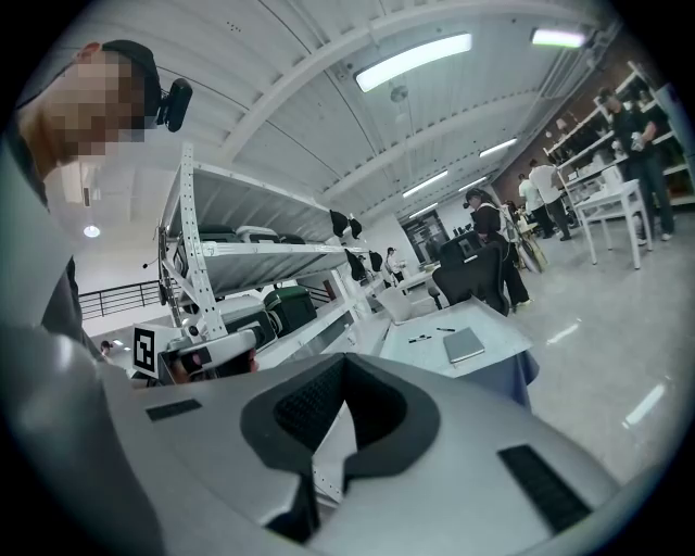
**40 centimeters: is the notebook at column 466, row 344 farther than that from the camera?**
Yes.

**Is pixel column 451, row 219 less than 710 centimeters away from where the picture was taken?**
Yes.

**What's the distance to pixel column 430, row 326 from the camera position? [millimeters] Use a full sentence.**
Pixel column 430, row 326 sits 983 millimeters from the camera.

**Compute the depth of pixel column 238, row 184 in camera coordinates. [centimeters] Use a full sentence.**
From the lens, pixel column 238, row 184 is about 70.0 centimeters away.

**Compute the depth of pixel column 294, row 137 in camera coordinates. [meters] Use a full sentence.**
Measured from the camera, pixel column 294, row 137 is 1.547 meters away.

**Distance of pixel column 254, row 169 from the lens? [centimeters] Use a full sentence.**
The distance between the lens and pixel column 254, row 169 is 161.4 centimeters.

